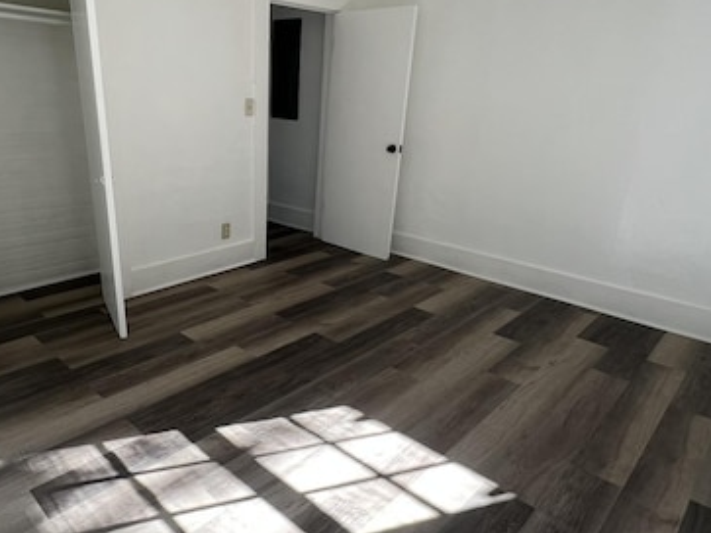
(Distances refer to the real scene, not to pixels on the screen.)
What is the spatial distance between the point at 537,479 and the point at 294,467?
0.99 m

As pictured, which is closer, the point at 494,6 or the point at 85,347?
the point at 85,347

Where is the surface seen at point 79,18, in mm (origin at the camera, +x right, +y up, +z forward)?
(-1460, 1297, 2498)

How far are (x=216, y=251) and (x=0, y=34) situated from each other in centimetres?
204

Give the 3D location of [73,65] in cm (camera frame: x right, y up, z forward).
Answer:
(-204, 144, 340)

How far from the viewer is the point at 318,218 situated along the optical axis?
505cm

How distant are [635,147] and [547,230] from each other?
76cm

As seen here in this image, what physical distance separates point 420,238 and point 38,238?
3.14 m

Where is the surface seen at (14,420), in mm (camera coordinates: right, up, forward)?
(-1558, -702, 2057)

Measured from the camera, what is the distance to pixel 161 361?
2.66m

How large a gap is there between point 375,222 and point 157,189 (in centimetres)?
196

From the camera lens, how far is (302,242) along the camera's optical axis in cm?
500

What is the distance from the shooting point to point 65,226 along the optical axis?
3568 mm

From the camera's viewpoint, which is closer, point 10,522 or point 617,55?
point 10,522

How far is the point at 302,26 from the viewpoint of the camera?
4.98 meters

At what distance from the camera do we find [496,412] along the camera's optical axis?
8.33ft

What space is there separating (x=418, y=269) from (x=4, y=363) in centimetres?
315

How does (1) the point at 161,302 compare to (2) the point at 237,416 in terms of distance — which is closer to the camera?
(2) the point at 237,416

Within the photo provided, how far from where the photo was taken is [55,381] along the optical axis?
93.3 inches

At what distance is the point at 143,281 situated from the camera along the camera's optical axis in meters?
3.48

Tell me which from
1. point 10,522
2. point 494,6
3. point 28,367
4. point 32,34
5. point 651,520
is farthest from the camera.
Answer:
point 494,6

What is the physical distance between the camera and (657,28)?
11.1ft

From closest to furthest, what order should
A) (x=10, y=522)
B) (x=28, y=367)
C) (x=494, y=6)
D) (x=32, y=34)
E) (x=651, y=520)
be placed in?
(x=10, y=522) → (x=651, y=520) → (x=28, y=367) → (x=32, y=34) → (x=494, y=6)
